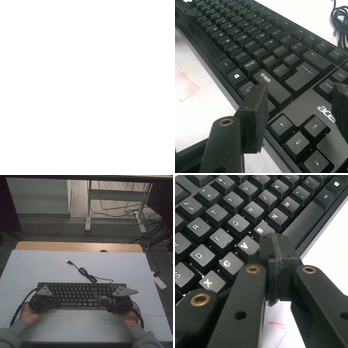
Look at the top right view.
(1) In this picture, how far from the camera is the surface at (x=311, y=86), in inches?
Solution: 5.8
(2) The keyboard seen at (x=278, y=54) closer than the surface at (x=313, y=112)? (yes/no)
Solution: No.
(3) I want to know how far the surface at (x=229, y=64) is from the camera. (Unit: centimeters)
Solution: 18.2
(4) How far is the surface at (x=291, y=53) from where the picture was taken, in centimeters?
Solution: 18.0
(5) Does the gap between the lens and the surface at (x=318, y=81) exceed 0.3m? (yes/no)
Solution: No.
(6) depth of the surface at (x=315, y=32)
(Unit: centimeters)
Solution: 22.7
